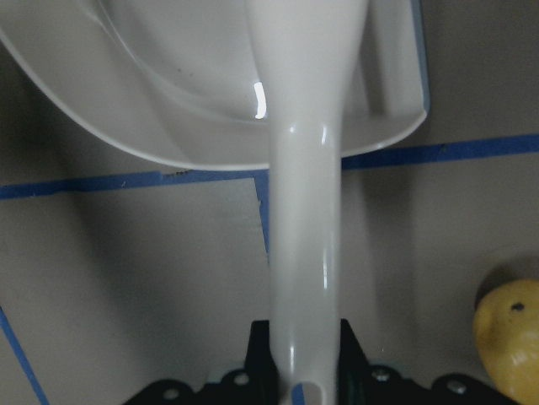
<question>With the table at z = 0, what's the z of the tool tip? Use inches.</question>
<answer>3.5</answer>
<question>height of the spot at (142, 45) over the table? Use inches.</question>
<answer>1.0</answer>
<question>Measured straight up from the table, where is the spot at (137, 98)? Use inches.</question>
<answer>1.7</answer>
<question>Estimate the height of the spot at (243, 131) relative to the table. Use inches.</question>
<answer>1.2</answer>
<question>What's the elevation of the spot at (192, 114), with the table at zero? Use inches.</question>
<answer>1.2</answer>
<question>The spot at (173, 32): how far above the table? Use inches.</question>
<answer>0.7</answer>
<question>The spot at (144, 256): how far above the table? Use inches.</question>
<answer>0.0</answer>
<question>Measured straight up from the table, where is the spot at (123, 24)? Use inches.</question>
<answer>1.0</answer>
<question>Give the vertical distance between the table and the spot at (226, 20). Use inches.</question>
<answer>0.6</answer>
